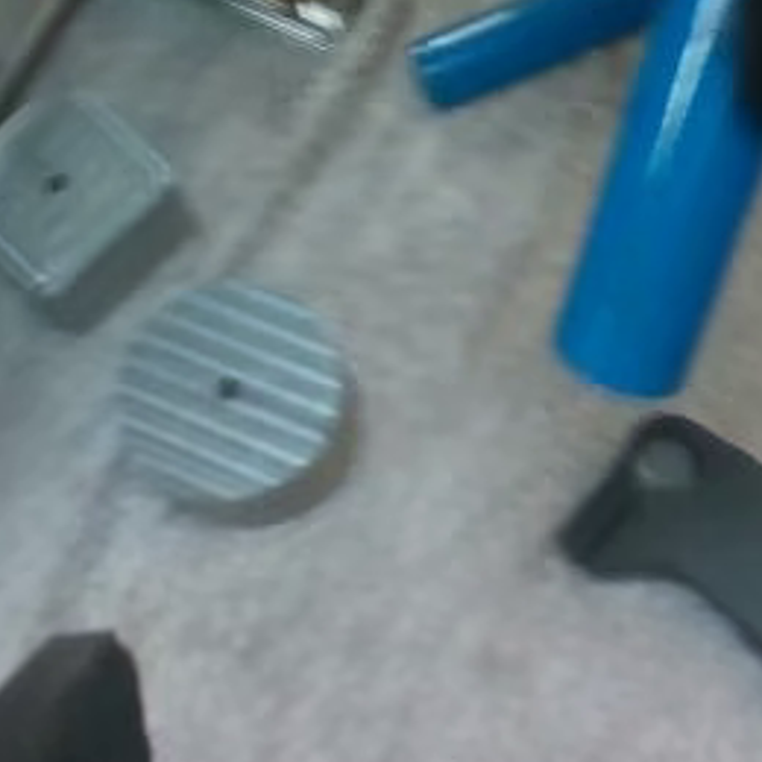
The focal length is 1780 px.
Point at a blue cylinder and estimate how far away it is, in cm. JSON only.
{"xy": [690, 162], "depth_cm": 19.7}
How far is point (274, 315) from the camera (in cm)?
38.8
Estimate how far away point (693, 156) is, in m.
0.197
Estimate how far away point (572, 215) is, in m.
0.421
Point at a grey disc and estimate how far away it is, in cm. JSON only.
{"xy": [232, 382], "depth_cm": 38.3}
